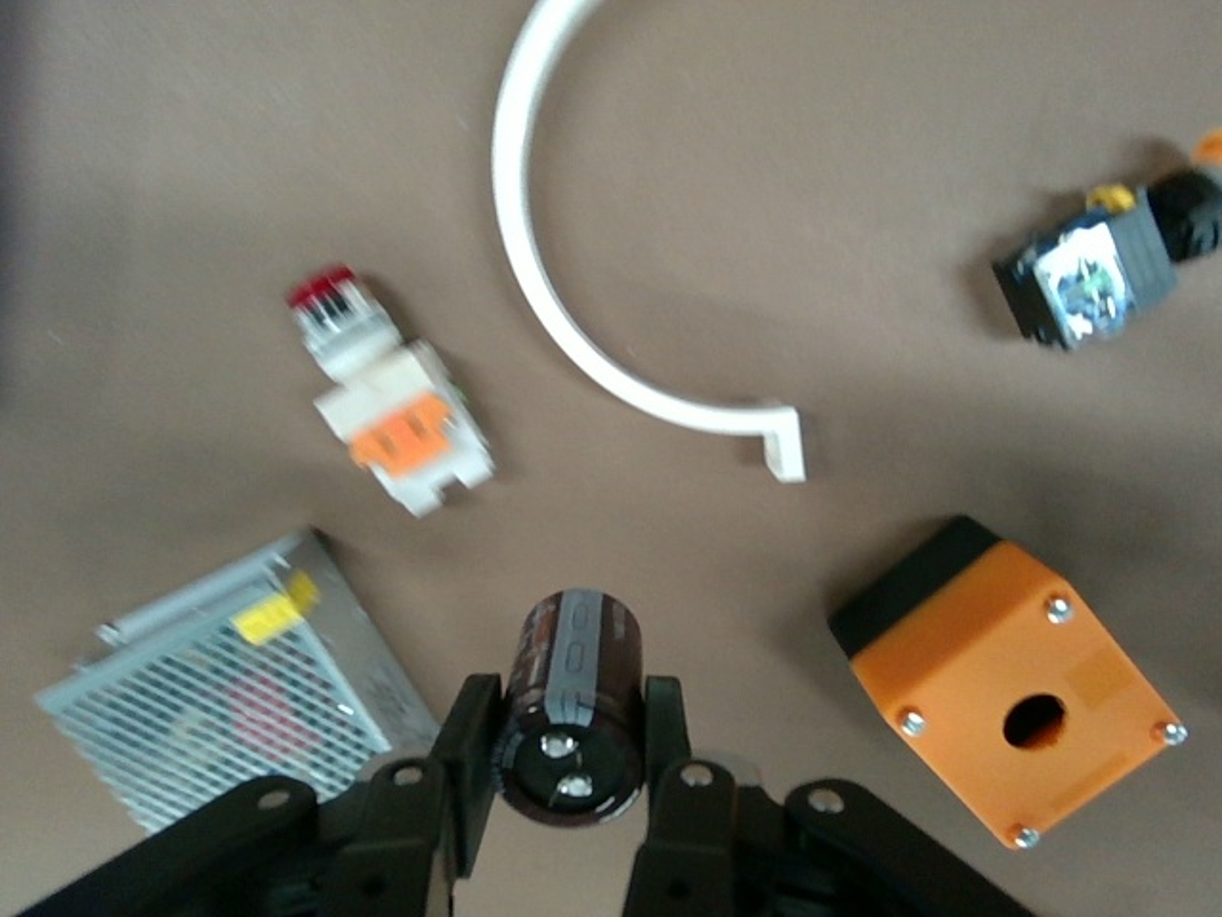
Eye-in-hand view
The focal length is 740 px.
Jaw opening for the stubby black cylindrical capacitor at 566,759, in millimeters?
26 millimeters

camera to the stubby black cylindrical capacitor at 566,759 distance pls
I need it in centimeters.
13.6 centimeters

